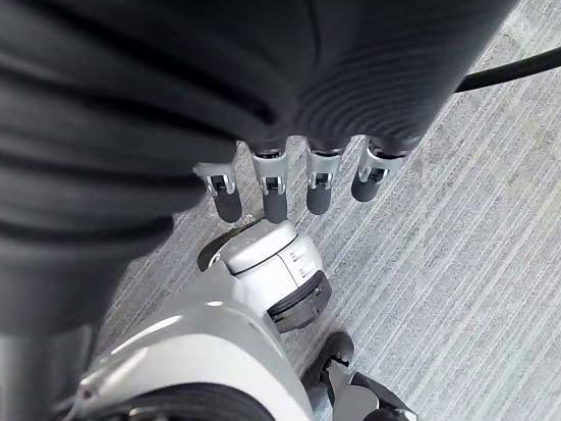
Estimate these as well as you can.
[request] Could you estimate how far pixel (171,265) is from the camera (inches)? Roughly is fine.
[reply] 21 inches from the camera.
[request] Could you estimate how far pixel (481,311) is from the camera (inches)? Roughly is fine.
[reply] 24 inches from the camera.
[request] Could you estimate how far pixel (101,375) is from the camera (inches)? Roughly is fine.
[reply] 5 inches from the camera.
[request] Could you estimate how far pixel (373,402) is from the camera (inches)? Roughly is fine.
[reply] 14 inches from the camera.
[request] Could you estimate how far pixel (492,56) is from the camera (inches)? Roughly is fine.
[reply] 24 inches from the camera.
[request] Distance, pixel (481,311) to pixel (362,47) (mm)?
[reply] It comes to 705 millimeters.
